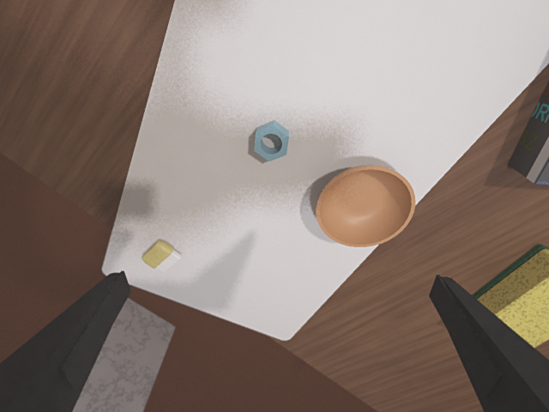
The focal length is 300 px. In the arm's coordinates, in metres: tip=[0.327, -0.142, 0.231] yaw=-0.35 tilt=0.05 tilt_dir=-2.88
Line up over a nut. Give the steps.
Nut: at (268, 150)
Spot straight below the gripper: (288, 128)
Offset right in the image ~ -0.014 m
Offset up in the image ~ -0.016 m
Image right, in the arm's axes = (cos(yaw), sin(yaw)) = (cos(-0.35), sin(-0.35)) = (0.939, -0.343)
Image up, in the arm's axes = (-sin(yaw), cos(yaw)) = (0.343, 0.939)
Move = offset right * image right + offset up * image up = -0.014 * (0.939, -0.343) + (-0.016) * (0.343, 0.939) = (-0.019, -0.010) m
New position = tip + move = (0.327, -0.142) + (-0.019, -0.010) = (0.308, -0.152) m
Length of the move = sqrt((-0.019)**2 + (-0.010)**2) = 0.021 m
Lined up to begin with (within 0.02 m)? 0.021 >= 0.02, so no
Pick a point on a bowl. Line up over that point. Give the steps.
Bowl: at (365, 206)
Spot straight below the gripper: (288, 128)
Offset right in the image ~ 0.071 m
Offset up in the image ~ -0.069 m
Image right, in the arm's axes = (cos(yaw), sin(yaw)) = (cos(-0.35), sin(-0.35)) = (0.939, -0.343)
Image up, in the arm's axes = (-sin(yaw), cos(yaw)) = (0.343, 0.939)
Move = offset right * image right + offset up * image up = 0.071 * (0.939, -0.343) + (-0.069) * (0.343, 0.939) = (0.043, -0.089) m
New position = tip + move = (0.327, -0.142) + (0.043, -0.089) = (0.370, -0.231) m
Length of the move = sqrt(0.043**2 + (-0.089)**2) = 0.099 m
Lined up to begin with (within 0.02 m)? 0.099 >= 0.02, so no
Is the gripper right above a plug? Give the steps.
Plug: at (160, 256)
Spot straight below the gripper: (288, 128)
Offset right in the image ~ -0.126 m
Offset up in the image ~ -0.131 m
Image right, in the arm's axes = (cos(yaw), sin(yaw)) = (cos(-0.35), sin(-0.35)) = (0.939, -0.343)
Image up, in the arm's axes = (-sin(yaw), cos(yaw)) = (0.343, 0.939)
Move = offset right * image right + offset up * image up = -0.126 * (0.939, -0.343) + (-0.131) * (0.343, 0.939) = (-0.163, -0.080) m
New position = tip + move = (0.327, -0.142) + (-0.163, -0.080) = (0.164, -0.222) m
Length of the move = sqrt((-0.163)**2 + (-0.080)**2) = 0.182 m
Lined up (within 0.02 m)? 0.182 >= 0.02, so no
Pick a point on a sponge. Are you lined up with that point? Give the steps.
Sponge: at (521, 295)
Spot straight below the gripper: (288, 128)
Offset right in the image ~ 0.221 m
Offset up in the image ~ -0.144 m
Image right, in the arm's axes = (cos(yaw), sin(yaw)) = (cos(-0.35), sin(-0.35)) = (0.939, -0.343)
Image up, in the arm's axes = (-sin(yaw), cos(yaw)) = (0.343, 0.939)
Move = offset right * image right + offset up * image up = 0.221 * (0.939, -0.343) + (-0.144) * (0.343, 0.939) = (0.158, -0.211) m
New position = tip + move = (0.327, -0.142) + (0.158, -0.211) = (0.485, -0.353) m
Length of the move = sqrt(0.158**2 + (-0.211)**2) = 0.264 m
Lined up (within 0.02 m)? 0.264 >= 0.02, so no
